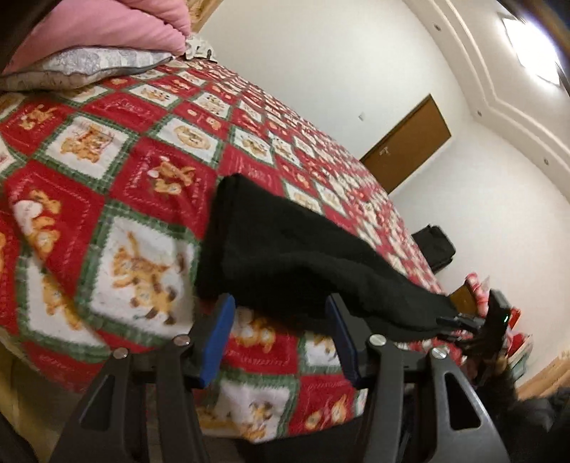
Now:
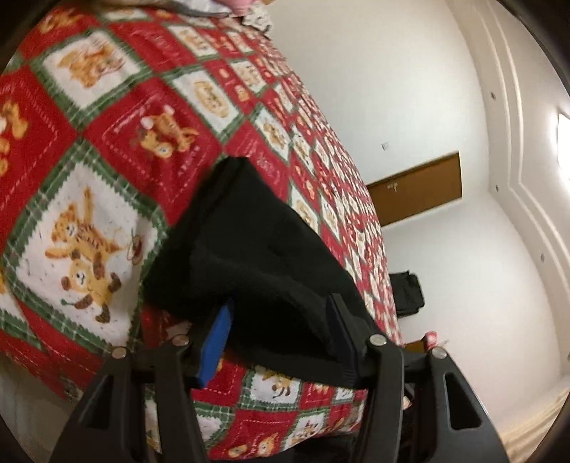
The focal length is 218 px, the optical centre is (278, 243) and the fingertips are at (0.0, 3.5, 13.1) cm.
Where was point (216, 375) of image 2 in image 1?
[272, 347]
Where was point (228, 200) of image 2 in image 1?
[235, 208]
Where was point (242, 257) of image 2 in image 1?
[261, 246]
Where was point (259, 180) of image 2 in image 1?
[255, 187]
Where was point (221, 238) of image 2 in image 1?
[240, 237]
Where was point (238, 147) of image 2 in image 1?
[228, 167]
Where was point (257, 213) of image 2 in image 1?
[260, 211]
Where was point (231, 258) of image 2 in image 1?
[253, 249]
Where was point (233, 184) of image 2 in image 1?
[236, 196]
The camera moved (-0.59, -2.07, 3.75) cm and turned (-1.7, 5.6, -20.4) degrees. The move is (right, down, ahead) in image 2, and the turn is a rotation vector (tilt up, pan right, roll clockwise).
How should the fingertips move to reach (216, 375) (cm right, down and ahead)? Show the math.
Match in image 1: (272, 347)
Lens distortion: too large to triangulate
Depth by eye ≈ 12.7 cm
Right of the camera ≈ -4.3 cm
Down from the camera ≈ 9.2 cm
Offset = (right, down, depth) - fingertips = (-4.3, 9.2, 12.7) - (0.0, 3.5, 13.1) = (-4.3, 5.7, -0.4) cm
If I closed now, would that point be between the fingertips? no
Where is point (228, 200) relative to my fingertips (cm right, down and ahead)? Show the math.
Match in image 1: (235, 208)
Lens distortion: small
Corrected for the turn = (235, 208) rotated by (1.7, -5.6, 20.4) degrees = (229, 184)
Disparity in y = 184 - 200 = -16 px
Pixels from centre = 184 - 243 = -59 px
Depth = (focal length * move down - pixels from centre * move ahead) / disparity = (218 * (-2.07) - (-59) * 3.75) / (-16) = (-451.26 - (-221.25)) / (-16) = -230.01 / (-16) = 14.4 cm
Right of the camera = (x - centre x) * depth / focal length = (228 - 278) * 14.4 / 218 = -3.3 cm
Down from the camera = (y - centre y) * depth / focal length = (200 - 243) * 14.4 / 218 = -2.8 cm
Offset = (right, down, depth) - fingertips = (-3.3, -2.8, 14.4) - (0.0, 3.5, 13.1) = (-3.3, -6.3, 1.3) cm
If I closed now, would that point be between the fingertips? no
